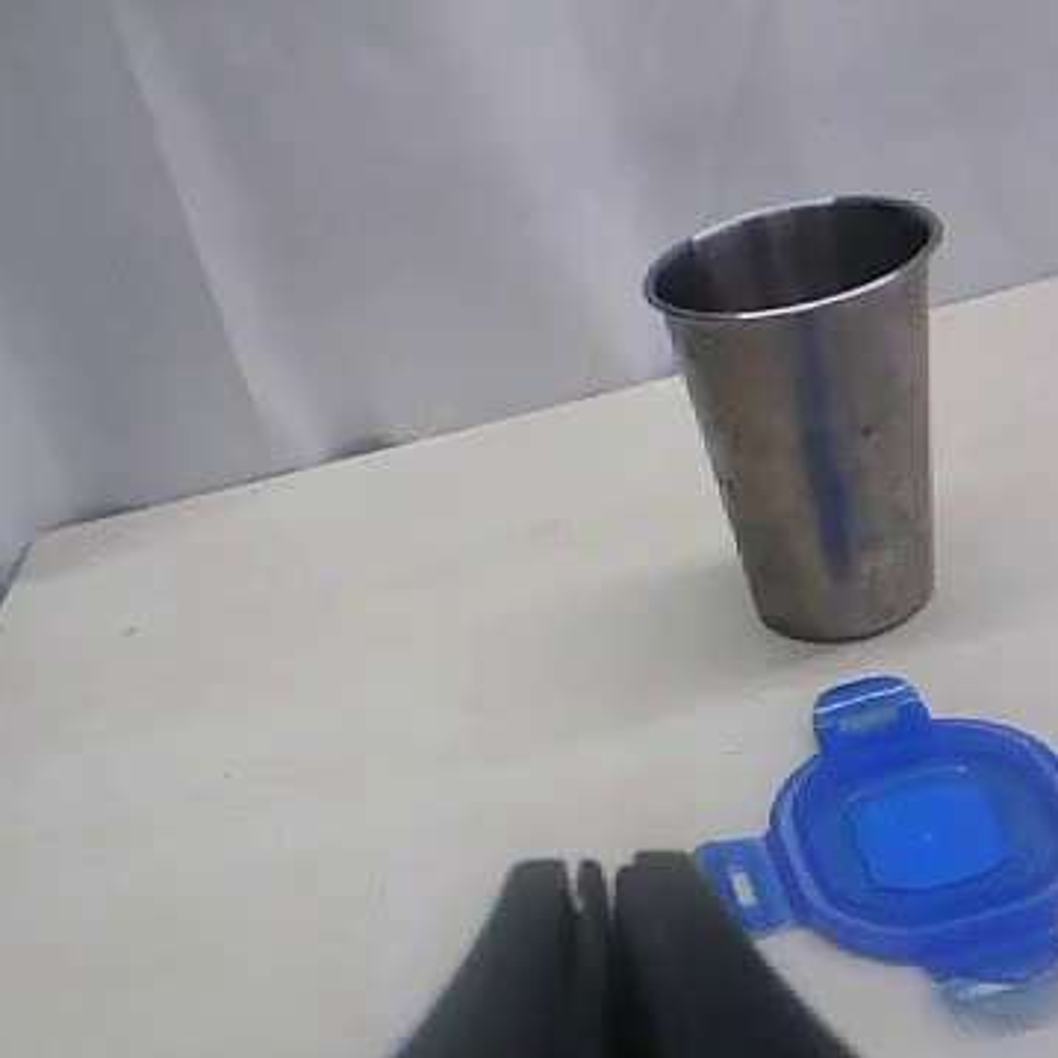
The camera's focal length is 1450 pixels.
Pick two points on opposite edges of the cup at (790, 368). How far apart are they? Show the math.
Real size ≈ 13.6 cm
Opposite edges: (786, 631), (793, 204)
Size in the image = sqrt((793 - 786)^2 + (631 - 204)^2) = 427 px
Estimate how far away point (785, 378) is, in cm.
41.3
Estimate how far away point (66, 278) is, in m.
0.65
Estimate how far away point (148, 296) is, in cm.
65.7
